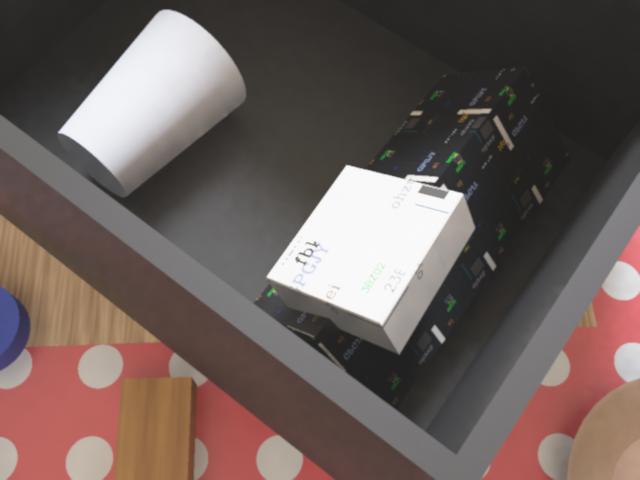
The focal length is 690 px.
Q: the box at (374, 255) further from lens than the cup at (153, 103)
[a] No [b] Yes
A: a
Q: Which one is farther, camera-wise: point (29, 207) or point (122, 37)?
[a] point (122, 37) [b] point (29, 207)
A: a
Q: Tell me how far into the scene point (294, 329) sits, measured from the camera.
[a] 29 inches [b] 63 inches [c] 14 inches
A: c
Q: Compute the depth of point (164, 122) in camera coordinates.
[a] 2 inches [b] 17 inches [c] 4 inches [d] 8 inches
A: b
Q: Say whether point (127, 300) sits closer to the lens than point (504, 434) does.
[a] Yes [b] No
A: b
Q: What's the camera's distance to point (93, 157)?
[a] 28 inches [b] 48 inches [c] 16 inches [d] 82 inches
A: c
Q: need distance the box at (374, 255) to point (504, 434)
[a] 19 inches [b] 3 inches [c] 5 inches [d] 10 inches
A: c
